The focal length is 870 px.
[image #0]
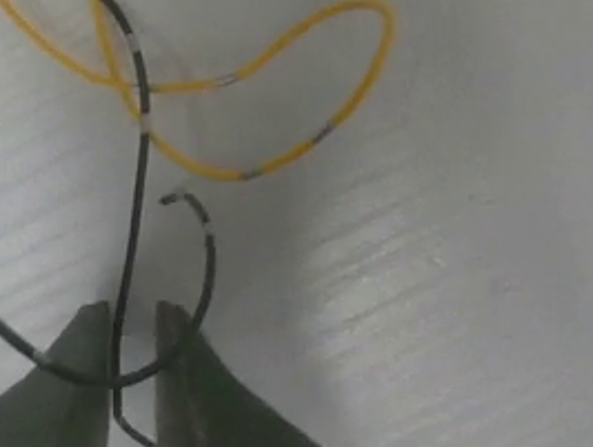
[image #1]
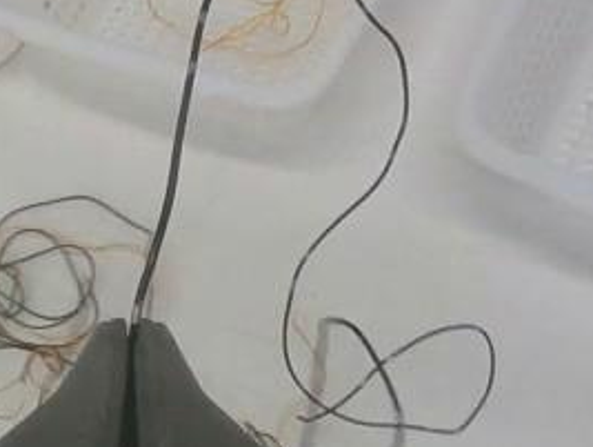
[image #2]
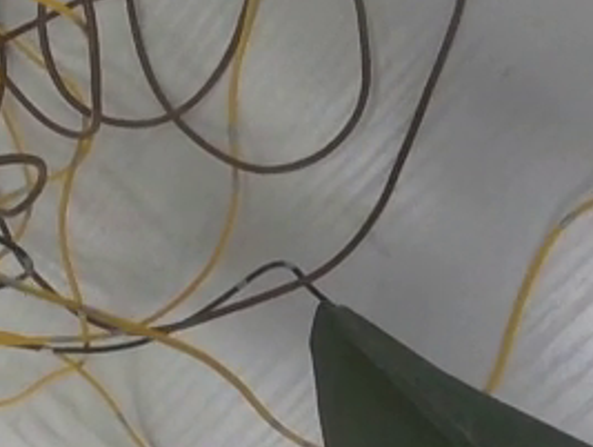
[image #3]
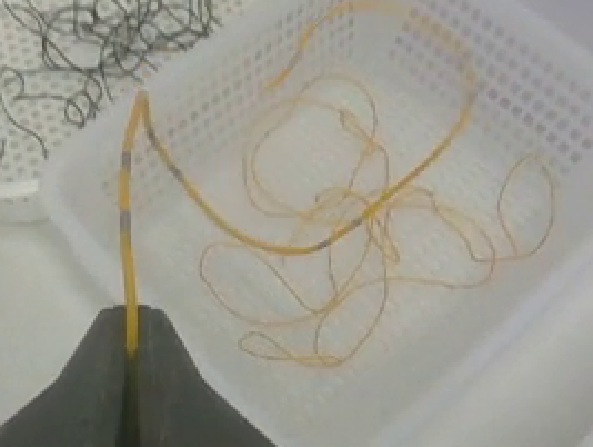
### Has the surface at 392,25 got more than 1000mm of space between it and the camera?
no

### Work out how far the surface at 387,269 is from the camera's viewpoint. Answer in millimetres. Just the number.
627

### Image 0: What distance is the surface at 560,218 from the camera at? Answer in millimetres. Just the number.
152

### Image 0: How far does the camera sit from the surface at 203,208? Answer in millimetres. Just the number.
145

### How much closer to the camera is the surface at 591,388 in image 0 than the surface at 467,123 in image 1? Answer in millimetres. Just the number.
300

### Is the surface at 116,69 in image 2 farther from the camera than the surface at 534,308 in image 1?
no

